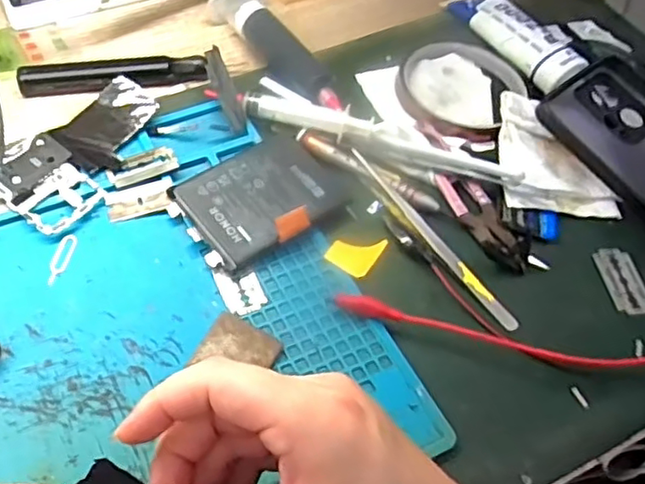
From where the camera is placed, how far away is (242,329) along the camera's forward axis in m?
0.314

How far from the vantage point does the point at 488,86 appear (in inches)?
18.13

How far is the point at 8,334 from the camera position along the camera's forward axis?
28.3 cm

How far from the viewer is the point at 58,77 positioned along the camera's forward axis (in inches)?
14.94

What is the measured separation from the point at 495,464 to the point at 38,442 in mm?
215

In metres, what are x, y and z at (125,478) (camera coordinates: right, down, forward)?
(-0.075, 0.090, 0.218)

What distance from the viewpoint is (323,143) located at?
1.280 feet

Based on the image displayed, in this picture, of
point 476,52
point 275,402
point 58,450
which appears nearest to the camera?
point 275,402

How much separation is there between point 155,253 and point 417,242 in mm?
149

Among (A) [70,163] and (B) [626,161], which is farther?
(B) [626,161]

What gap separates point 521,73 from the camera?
46.6 centimetres

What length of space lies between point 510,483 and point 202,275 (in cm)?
18.1

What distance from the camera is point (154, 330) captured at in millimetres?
305

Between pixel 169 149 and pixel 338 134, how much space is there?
102 millimetres

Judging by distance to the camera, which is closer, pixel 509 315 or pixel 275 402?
pixel 275 402

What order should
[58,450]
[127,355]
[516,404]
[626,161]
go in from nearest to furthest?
[58,450] < [127,355] < [516,404] < [626,161]

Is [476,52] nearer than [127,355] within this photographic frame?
No

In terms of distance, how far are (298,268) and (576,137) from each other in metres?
0.195

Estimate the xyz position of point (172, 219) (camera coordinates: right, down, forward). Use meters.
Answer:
(-0.087, -0.012, 0.342)

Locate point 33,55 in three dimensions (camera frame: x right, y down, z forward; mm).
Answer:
(-197, -126, 396)

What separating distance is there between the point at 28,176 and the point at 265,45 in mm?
188

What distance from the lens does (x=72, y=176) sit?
339 mm

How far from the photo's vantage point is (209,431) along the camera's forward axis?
0.767 feet
